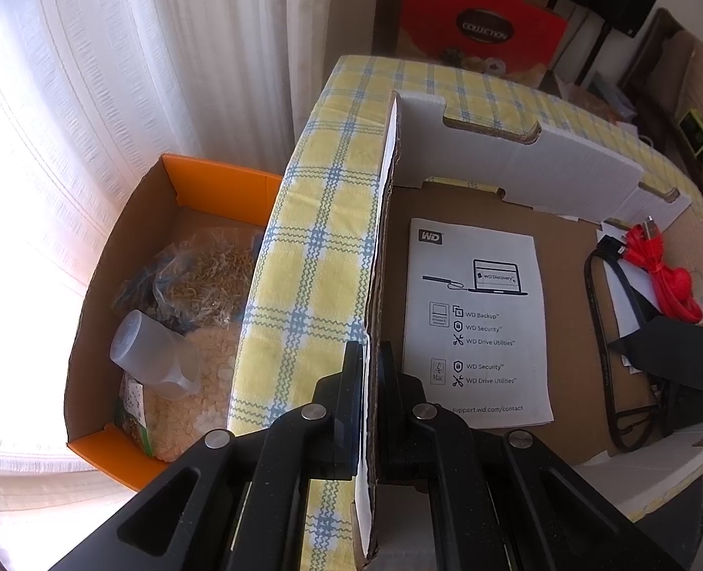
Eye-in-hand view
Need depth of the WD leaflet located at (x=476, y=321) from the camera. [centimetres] 14.0
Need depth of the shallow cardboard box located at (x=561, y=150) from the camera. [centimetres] 13.0
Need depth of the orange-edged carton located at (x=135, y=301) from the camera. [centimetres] 26.0
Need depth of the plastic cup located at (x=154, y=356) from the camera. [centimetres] 22.3
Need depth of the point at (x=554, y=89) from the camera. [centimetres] 49.1
